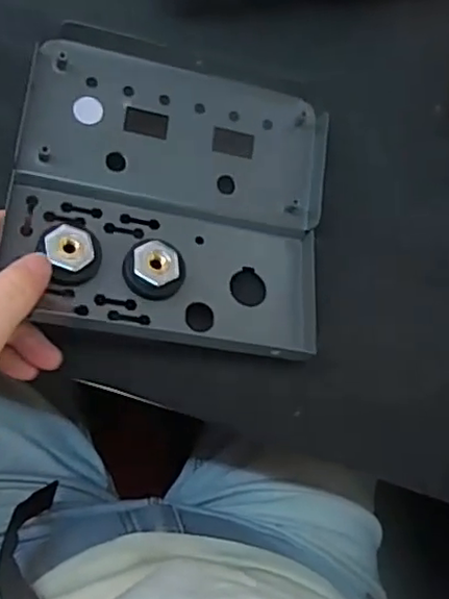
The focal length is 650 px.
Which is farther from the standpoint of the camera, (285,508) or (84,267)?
(285,508)

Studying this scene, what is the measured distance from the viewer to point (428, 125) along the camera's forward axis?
1.234 feet

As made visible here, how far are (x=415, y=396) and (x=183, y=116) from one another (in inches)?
7.84

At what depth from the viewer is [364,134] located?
14.70 inches

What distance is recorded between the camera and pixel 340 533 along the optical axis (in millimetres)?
540

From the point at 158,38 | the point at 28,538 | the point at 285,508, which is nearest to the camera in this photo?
the point at 158,38

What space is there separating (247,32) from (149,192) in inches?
4.46

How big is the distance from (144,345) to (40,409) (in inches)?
10.53

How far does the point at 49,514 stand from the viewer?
0.501m

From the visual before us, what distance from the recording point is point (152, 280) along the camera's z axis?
1.034 feet

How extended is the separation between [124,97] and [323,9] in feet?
0.448

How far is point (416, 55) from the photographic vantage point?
0.384m

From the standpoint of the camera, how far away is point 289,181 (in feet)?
1.175

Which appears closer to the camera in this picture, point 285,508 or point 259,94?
point 259,94

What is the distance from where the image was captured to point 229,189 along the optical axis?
349 mm

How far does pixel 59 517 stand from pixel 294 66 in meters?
0.362

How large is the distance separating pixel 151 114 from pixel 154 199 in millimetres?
46

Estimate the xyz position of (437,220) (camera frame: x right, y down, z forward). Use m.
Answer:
(0.118, -0.045, 0.371)

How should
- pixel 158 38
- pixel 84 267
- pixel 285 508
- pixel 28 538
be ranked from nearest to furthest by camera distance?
pixel 84 267
pixel 158 38
pixel 28 538
pixel 285 508

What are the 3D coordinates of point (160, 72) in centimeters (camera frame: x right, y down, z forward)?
(-3.4, -12.2, 34.4)

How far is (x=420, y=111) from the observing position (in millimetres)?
378

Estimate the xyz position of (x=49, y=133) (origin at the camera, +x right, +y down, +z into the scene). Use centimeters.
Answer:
(-8.8, -8.4, 32.3)
